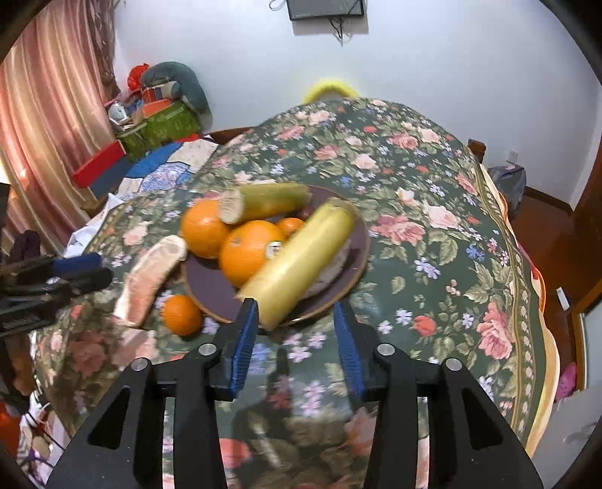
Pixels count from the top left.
i need the depth for the plate near (209, 286)
A rough figure will do.
22 centimetres
Quick one: depth of the surface at (298, 333)? A rough figure will do.
18 centimetres
10 centimetres — is the surface at (251, 274) closer than that to the camera? Yes or no?
no
What's farther from the viewpoint: the surface at (453, 322) or the surface at (435, 118)?
the surface at (435, 118)
Quick one: depth of the surface at (246, 322)? A rough figure will do.
10 centimetres
